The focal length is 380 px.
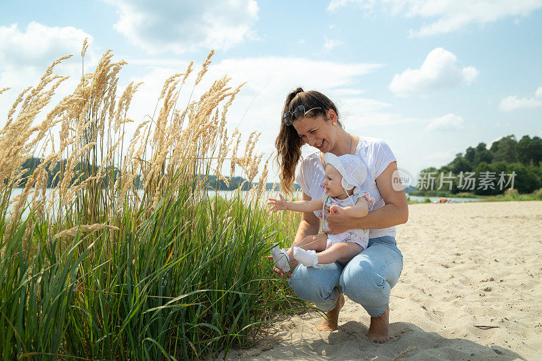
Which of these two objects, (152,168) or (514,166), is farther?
(514,166)

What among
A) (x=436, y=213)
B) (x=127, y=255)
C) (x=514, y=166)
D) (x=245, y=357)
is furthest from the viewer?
(x=514, y=166)

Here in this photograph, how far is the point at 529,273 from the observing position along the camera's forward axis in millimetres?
4039

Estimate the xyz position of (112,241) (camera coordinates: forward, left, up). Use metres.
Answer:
(1.61, 0.68, -0.26)

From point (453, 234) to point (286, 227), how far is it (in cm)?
515

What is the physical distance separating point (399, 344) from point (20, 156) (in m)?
2.14

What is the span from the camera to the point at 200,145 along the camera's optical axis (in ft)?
7.12

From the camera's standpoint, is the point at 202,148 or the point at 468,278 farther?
the point at 468,278

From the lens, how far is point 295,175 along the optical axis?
283cm

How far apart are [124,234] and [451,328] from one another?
213 cm

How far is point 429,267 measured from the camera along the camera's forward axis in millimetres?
4438

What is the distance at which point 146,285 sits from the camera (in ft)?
4.79

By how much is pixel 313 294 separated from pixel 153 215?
102 cm

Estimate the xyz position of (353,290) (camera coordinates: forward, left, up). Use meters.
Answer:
(2.05, -0.45, -0.60)

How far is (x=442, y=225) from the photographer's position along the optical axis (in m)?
9.31

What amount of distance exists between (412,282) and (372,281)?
1980mm

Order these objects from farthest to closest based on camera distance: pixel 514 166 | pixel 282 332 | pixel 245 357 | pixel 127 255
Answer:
pixel 514 166
pixel 282 332
pixel 245 357
pixel 127 255

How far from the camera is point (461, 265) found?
452cm

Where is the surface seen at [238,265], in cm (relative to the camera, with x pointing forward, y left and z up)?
(201, 18, -46)

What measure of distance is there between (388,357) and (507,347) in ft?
2.45

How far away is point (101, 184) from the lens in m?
1.79

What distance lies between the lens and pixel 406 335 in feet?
7.57
